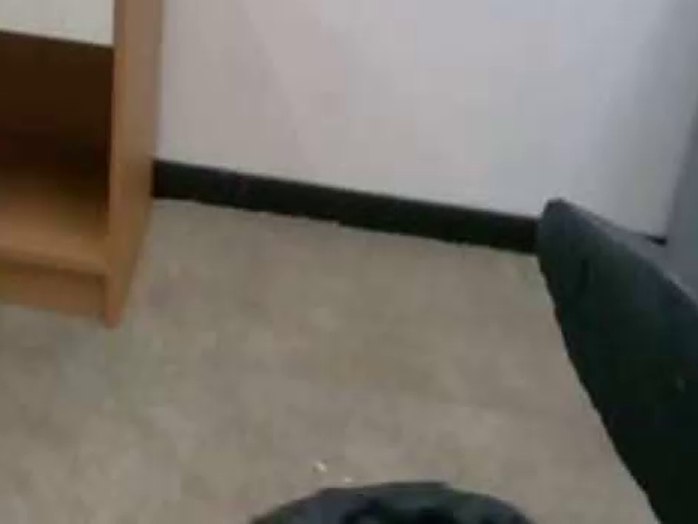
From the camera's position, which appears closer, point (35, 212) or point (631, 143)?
point (35, 212)

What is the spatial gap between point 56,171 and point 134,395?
352 mm

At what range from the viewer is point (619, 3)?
116.3 centimetres

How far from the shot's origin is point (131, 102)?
0.89m

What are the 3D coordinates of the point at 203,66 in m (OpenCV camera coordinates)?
(-0.227, -0.231, 1.131)

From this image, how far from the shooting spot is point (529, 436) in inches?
36.38

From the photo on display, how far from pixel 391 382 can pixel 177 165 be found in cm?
46.1

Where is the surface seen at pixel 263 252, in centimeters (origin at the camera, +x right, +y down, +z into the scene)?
(-13.0, -1.1, 111.3)

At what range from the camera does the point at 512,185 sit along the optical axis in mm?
1244

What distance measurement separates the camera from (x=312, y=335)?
979mm

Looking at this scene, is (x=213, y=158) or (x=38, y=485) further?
(x=213, y=158)

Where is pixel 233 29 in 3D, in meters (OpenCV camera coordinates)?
(-0.177, -0.271, 1.117)

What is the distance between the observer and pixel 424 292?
1.13 metres

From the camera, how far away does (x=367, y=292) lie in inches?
43.01

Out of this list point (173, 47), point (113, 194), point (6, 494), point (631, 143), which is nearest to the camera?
point (6, 494)

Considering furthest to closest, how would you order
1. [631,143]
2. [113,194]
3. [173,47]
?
1. [631,143]
2. [173,47]
3. [113,194]

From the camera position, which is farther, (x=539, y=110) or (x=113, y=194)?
(x=539, y=110)

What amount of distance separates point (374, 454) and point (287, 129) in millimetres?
480

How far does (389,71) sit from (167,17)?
0.35 meters

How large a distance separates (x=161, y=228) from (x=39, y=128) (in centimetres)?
23.4

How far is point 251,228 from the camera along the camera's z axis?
1.16 metres

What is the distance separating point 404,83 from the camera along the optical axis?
1170 mm

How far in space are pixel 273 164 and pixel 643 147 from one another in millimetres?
571
